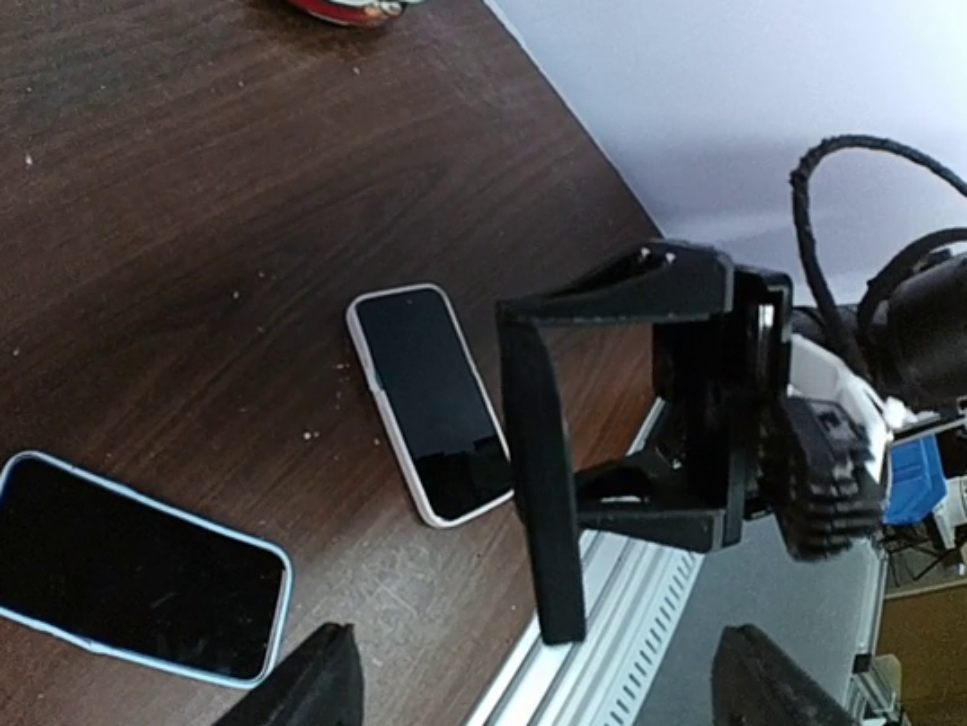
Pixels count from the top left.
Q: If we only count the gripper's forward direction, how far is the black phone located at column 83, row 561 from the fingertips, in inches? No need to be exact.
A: About 3 inches
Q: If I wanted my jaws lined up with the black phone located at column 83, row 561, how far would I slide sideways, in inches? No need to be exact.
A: Left by 8 inches
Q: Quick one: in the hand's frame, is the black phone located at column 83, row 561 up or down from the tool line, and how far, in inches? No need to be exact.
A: Down by 3 inches
